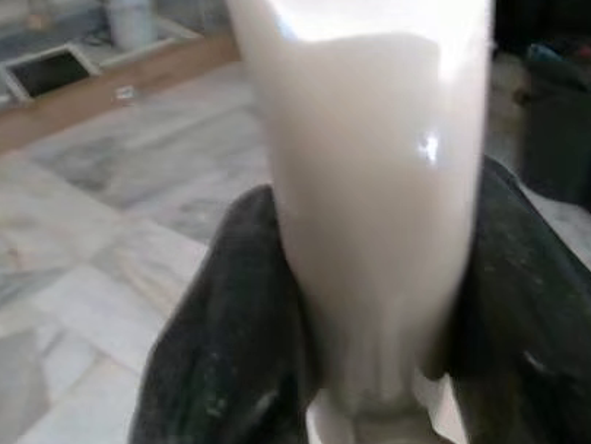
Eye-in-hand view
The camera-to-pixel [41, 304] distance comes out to 44.4 in.
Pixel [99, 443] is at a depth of 35.5 in.
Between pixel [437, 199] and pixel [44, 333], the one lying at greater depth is pixel [44, 333].
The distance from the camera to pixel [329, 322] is 2.6 in.
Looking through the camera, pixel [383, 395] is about 2.8 in away.
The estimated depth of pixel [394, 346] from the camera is 2.7 in.
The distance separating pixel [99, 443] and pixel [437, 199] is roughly 37.8 in.
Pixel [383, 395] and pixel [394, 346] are 0.3 in apart.
